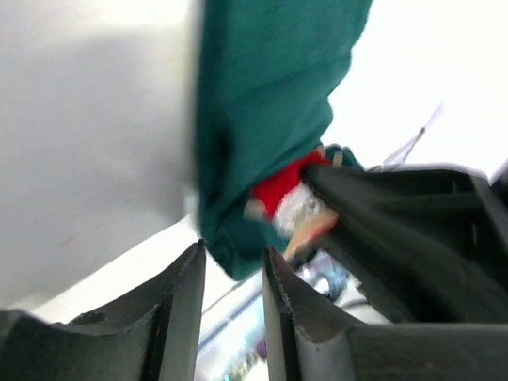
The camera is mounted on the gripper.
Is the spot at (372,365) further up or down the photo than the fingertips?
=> Down.
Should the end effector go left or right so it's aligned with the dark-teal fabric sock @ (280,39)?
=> Right.
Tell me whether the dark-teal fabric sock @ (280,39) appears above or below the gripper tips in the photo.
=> Above.
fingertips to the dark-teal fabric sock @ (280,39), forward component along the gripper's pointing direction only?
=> Approximately 36mm.
